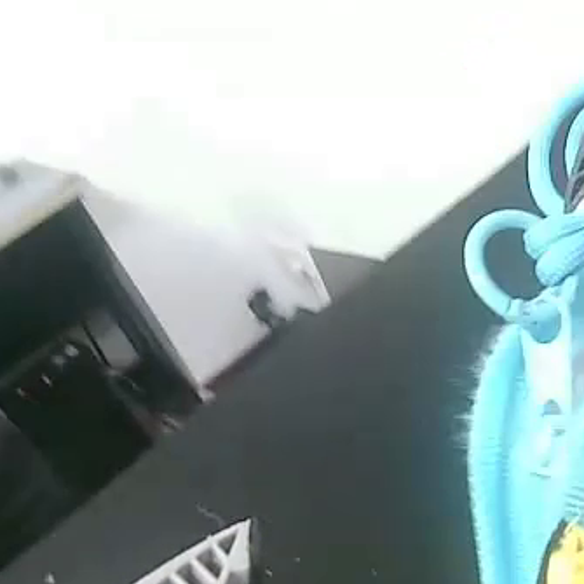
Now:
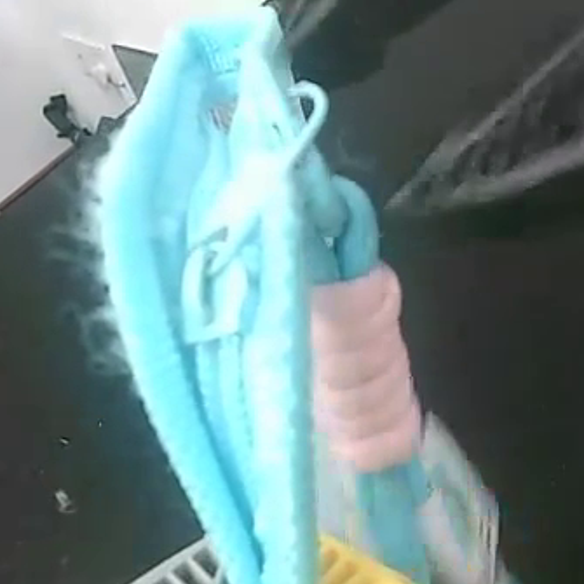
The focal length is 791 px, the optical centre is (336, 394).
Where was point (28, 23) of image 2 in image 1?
[243, 235]
